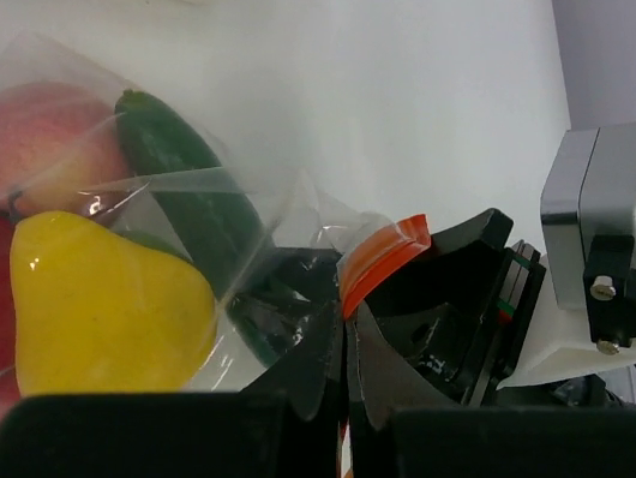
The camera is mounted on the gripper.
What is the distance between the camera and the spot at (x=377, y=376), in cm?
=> Its depth is about 8.5 cm.
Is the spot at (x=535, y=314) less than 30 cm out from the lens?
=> Yes.
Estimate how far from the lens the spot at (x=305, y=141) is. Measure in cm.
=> It's about 35.6 cm away.
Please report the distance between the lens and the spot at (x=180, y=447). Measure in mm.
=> Somewhere near 32 mm.
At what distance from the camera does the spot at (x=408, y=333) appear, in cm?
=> It's 15.2 cm away.
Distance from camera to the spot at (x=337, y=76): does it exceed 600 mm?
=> No.
